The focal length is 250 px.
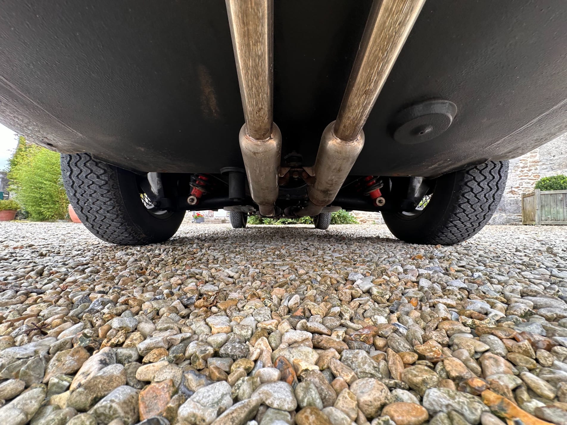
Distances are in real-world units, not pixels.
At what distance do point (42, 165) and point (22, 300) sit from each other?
361 inches

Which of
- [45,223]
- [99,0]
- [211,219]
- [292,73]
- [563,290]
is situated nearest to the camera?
[99,0]

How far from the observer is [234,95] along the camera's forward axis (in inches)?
27.2

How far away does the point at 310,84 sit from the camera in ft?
2.16

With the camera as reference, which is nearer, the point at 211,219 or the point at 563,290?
the point at 563,290

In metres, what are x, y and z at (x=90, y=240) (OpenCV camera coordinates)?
(-1.79, 0.26, 2.31)

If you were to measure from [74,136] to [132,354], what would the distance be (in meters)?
0.78

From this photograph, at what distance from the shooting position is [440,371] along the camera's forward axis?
1.51 ft

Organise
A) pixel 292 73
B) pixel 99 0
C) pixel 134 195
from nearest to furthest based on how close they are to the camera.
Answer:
pixel 99 0, pixel 292 73, pixel 134 195

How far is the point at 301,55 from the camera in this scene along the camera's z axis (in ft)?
1.90

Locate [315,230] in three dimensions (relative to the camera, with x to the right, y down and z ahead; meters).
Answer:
(0.49, 0.29, 3.85)

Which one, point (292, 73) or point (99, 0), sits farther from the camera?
point (292, 73)

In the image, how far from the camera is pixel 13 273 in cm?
107

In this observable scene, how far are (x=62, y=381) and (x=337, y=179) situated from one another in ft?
2.69

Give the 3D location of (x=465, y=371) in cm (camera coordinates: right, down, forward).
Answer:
(33, 29, 45)

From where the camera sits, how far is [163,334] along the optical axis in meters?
0.58

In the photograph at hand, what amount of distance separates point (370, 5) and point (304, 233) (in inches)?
114

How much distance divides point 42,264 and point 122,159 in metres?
0.73

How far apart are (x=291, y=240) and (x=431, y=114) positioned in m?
1.64

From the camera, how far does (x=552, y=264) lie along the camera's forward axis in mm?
1243

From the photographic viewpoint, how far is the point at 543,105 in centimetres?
73

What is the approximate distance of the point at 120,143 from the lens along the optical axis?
2.99ft

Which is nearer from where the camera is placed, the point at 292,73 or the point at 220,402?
the point at 220,402
